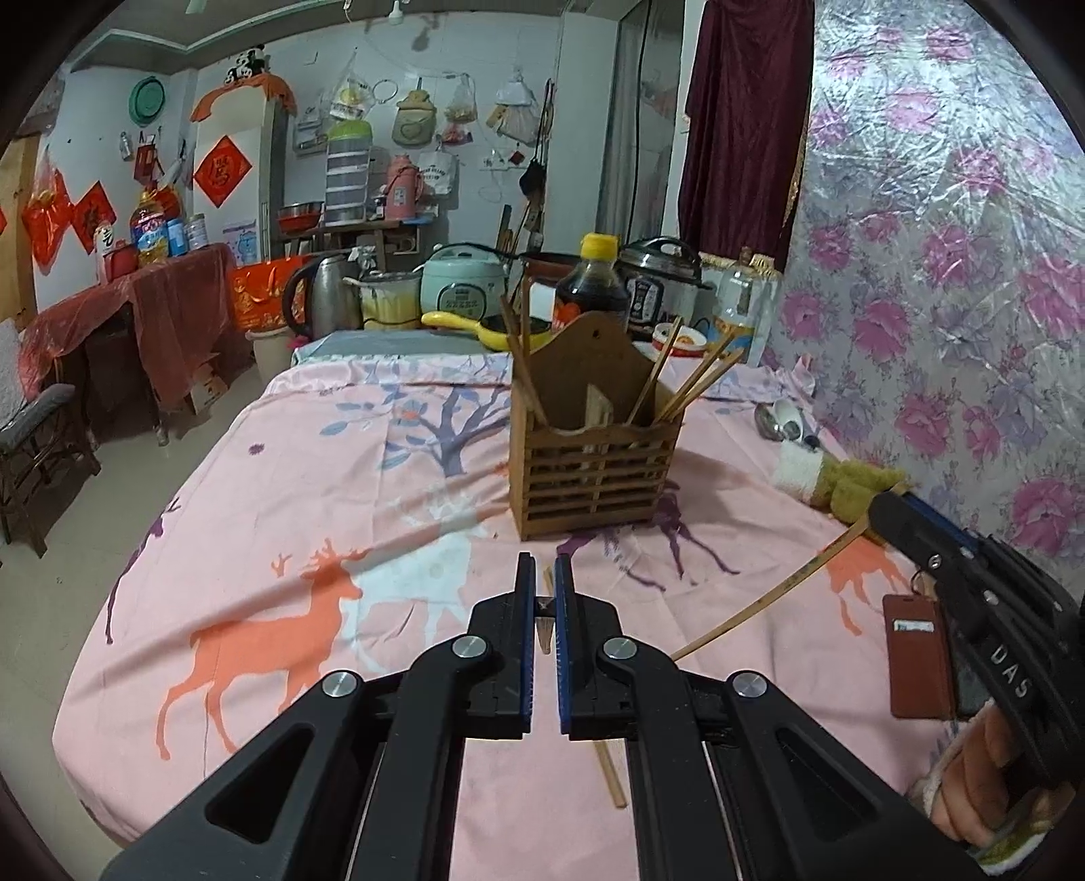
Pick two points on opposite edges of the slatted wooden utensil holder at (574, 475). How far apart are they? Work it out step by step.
Actual span ≈ 19.7 cm
Edges: (574, 321), (605, 525)
Span in the image = √((605 − 574)² + (525 − 321)²) = 206 px
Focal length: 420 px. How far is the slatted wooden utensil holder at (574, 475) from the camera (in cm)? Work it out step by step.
Distance from the camera = focal length × actual span ÷ span in the image = 420 × 19.7 ÷ 206 = 40.2 cm
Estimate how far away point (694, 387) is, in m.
0.34
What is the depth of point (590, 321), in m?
0.36
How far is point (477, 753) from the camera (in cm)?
22.0
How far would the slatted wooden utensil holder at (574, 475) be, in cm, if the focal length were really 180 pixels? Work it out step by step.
Distance from the camera = focal length × actual span ÷ span in the image = 180 × 19.7 ÷ 206 = 17.2 cm
